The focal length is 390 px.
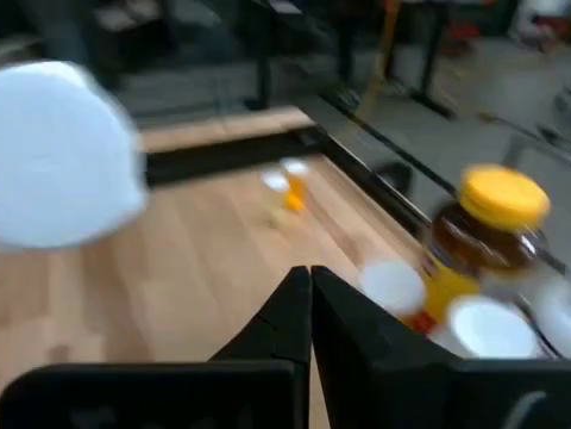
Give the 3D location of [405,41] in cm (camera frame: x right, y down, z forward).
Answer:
(117.6, -170.3, 380.8)

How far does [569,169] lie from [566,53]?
8.638 ft

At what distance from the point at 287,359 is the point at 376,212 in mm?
474

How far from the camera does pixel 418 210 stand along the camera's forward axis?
0.517m

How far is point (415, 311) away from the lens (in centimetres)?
25.3

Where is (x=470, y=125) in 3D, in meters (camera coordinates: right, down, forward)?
(1.376, -0.660, 2.890)

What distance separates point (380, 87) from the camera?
3383mm

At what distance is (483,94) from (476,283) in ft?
12.262

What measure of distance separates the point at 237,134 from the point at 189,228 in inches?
9.69

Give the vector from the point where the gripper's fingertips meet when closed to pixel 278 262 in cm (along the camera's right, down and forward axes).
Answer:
(-1.6, 3.5, 32.4)

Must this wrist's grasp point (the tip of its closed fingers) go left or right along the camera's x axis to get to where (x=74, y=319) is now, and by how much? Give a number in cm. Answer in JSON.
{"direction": "left", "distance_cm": 20.9}

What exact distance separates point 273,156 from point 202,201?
0.489 ft

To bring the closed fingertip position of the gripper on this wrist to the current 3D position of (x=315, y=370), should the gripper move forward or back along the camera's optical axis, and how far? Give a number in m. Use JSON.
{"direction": "forward", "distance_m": 0.168}

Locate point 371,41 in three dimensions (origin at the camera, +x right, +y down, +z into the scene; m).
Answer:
(0.826, -1.660, 3.708)

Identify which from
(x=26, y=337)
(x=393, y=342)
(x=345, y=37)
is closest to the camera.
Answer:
(x=393, y=342)

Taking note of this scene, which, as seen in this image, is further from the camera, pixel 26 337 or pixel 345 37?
pixel 345 37

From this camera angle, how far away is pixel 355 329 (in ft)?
0.224

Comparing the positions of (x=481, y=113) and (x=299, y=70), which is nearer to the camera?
(x=481, y=113)

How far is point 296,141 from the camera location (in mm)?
643

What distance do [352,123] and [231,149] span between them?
237.4 centimetres

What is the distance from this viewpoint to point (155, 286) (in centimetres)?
39.7

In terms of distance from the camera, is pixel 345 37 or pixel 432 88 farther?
pixel 432 88

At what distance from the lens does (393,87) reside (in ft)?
11.055

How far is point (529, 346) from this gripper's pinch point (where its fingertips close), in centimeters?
15.4

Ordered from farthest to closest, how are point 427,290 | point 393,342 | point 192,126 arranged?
point 192,126
point 427,290
point 393,342

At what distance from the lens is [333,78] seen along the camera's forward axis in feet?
11.586

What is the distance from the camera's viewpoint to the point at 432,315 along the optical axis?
0.273 metres
